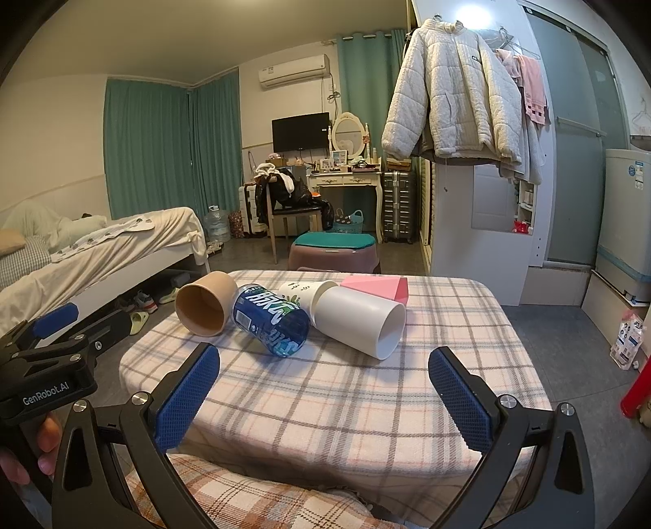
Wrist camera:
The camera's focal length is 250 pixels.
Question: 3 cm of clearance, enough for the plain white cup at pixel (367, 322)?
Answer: No

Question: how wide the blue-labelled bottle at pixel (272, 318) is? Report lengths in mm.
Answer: Roughly 59 mm.

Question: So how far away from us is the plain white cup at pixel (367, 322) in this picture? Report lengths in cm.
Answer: Roughly 27.1 cm from the viewpoint.

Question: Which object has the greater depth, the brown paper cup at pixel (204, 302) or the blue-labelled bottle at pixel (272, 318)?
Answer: My answer is the brown paper cup.

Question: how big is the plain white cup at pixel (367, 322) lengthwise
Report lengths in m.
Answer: Best guess, 0.116 m.

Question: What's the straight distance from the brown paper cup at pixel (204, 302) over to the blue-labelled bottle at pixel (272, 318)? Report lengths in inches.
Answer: Estimated: 8.0 in.

